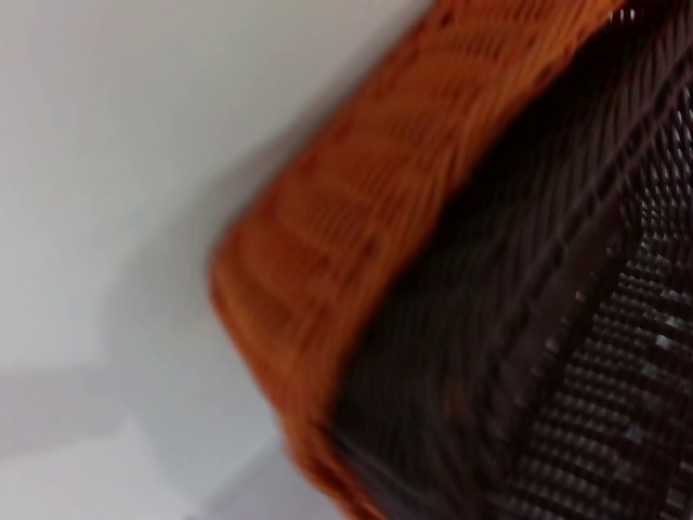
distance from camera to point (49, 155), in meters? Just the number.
0.190

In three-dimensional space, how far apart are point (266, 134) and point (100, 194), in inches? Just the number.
2.7

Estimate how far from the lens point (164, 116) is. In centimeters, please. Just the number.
21.2

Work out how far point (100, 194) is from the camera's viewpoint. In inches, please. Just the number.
8.3

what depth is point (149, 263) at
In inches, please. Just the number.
9.5

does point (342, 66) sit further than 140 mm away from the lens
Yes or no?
yes

